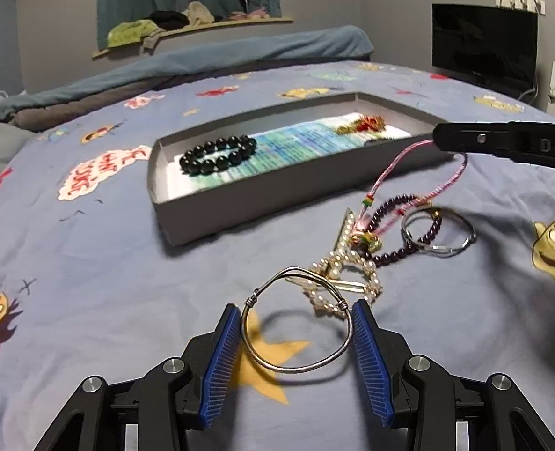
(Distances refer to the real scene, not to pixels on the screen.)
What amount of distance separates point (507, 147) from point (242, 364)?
0.164 m

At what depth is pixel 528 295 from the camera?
116 millimetres

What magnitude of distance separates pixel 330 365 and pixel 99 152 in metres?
0.514

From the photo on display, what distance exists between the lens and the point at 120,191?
0.292 meters

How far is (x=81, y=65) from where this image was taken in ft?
5.207

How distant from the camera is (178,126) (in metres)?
0.483

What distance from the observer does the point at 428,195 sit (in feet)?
0.673

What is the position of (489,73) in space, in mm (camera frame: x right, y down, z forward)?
(1102, -833, 1066)

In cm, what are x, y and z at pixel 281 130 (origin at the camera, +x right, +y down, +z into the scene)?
(0.4, -12.6, 37.2)

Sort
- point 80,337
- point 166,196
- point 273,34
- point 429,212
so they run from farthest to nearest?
1. point 273,34
2. point 166,196
3. point 429,212
4. point 80,337

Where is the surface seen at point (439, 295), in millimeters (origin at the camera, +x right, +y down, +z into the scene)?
(85, 37, 132)

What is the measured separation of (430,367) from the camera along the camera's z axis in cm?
6.6

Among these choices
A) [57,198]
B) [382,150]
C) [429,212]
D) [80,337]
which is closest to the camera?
[80,337]

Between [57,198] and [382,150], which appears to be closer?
[382,150]

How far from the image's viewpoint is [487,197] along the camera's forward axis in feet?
0.635

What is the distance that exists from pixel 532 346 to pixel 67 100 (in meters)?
1.382

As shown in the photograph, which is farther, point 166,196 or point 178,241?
point 166,196

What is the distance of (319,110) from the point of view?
1.263 ft

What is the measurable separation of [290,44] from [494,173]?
113.9 centimetres

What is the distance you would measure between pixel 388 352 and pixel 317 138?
292 mm

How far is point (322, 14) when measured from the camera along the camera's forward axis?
78.89 inches

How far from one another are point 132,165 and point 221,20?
2495mm

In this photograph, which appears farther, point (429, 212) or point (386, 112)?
point (386, 112)
